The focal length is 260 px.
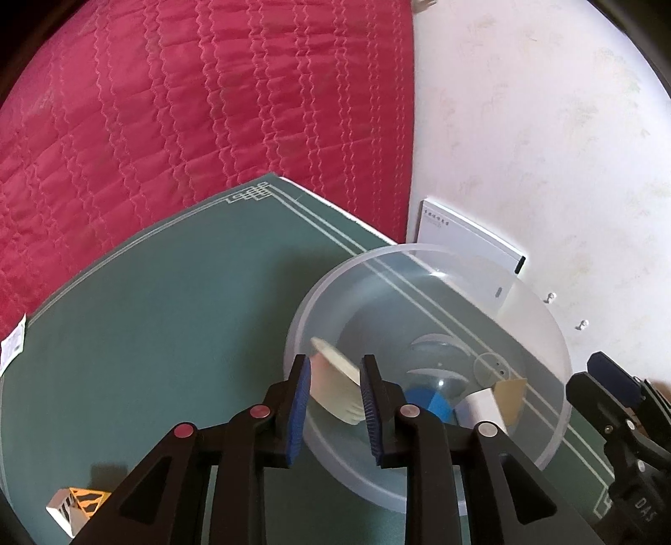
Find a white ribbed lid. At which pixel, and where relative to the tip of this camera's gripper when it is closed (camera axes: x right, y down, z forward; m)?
(335, 390), offset (-0.001, 0.014, -0.004)

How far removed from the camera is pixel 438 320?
0.717 feet

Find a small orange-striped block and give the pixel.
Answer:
(85,499)

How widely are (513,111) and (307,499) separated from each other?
0.807 metres

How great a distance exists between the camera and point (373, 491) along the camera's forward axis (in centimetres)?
10.5

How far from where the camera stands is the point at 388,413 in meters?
0.079

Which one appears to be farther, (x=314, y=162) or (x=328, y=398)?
(x=314, y=162)

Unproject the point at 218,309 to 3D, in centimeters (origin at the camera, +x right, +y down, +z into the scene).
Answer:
(-11.8, 1.4, 23.9)

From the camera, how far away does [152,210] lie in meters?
0.388

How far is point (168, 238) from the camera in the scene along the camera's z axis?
0.338 m

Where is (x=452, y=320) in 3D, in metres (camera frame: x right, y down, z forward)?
(0.104, 0.023, 0.218)

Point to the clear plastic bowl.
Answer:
(419,247)

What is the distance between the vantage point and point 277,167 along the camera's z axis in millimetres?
511

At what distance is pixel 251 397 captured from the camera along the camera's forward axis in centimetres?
17.7

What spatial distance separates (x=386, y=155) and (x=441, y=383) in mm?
692

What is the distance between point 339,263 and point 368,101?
21.05 inches

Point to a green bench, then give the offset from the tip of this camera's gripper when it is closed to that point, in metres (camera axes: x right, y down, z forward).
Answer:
(167,335), offset (-0.169, 0.006, 0.086)

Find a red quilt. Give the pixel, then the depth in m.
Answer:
(209, 105), 0.341 m

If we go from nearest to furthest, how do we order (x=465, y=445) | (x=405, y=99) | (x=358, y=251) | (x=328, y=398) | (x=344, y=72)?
(x=465, y=445) → (x=328, y=398) → (x=358, y=251) → (x=344, y=72) → (x=405, y=99)

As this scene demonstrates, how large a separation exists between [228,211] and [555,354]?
461 mm

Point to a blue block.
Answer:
[432,404]

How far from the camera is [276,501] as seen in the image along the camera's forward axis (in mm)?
125

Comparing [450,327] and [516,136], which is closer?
[450,327]
